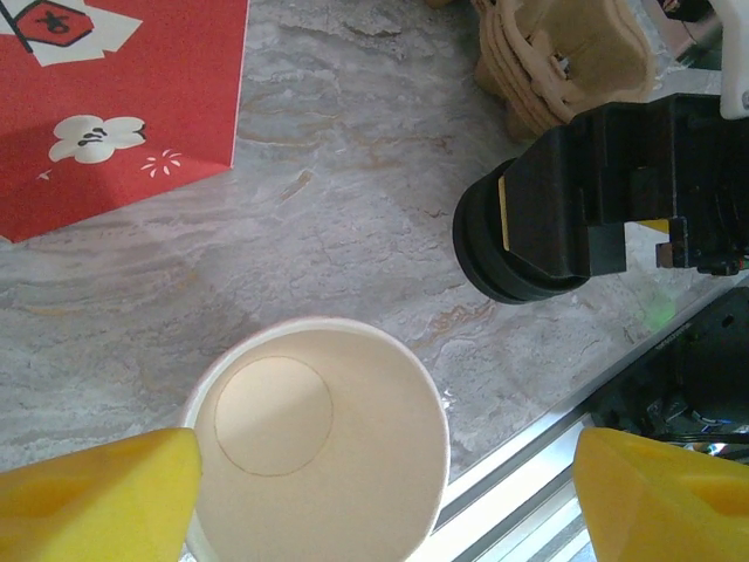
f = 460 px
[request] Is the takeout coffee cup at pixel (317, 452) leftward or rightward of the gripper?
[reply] left
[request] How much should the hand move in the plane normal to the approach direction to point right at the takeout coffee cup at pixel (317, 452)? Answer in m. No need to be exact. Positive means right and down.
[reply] -0.04, 0.12
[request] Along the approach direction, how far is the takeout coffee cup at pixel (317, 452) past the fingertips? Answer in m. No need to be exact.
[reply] 0.11
